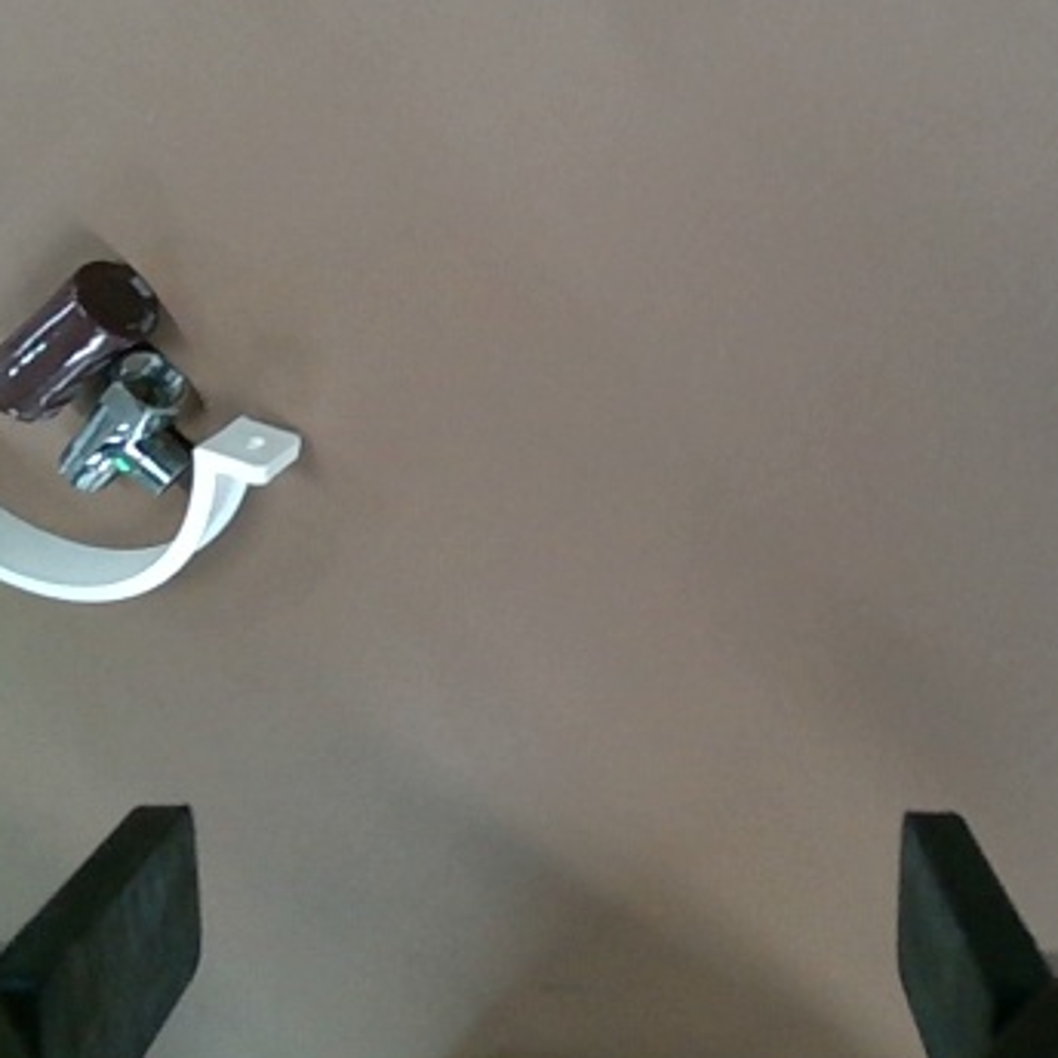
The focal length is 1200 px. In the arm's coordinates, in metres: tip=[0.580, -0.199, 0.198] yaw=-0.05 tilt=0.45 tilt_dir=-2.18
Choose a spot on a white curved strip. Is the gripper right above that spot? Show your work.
White curved strip: at (247, 456)
Spot straight below the gripper: (758, 330)
Error right in the picture ≈ -0.161 m
Error up in the picture ≈ -0.050 m
Picture right, in the arm's axes = (cos(yaw), sin(yaw)) = (cos(-0.05), sin(-0.05)) = (0.999, -0.050)
Picture up, in the arm's axes = (-sin(yaw), cos(yaw)) = (0.050, 0.999)
Move = error right × picture right + error up × picture up = -0.161 × (0.999, -0.050) + (-0.050) × (0.050, 0.999) = (-0.163, -0.042) m
Goal = tip + move = (0.580, -0.199) + (-0.163, -0.042) = (0.417, -0.241) m
Distance to move = √((-0.163)² + (-0.042)²) = 0.168 m
Lined up (within 0.02 m)? 0.168 ≥ 0.02, so no
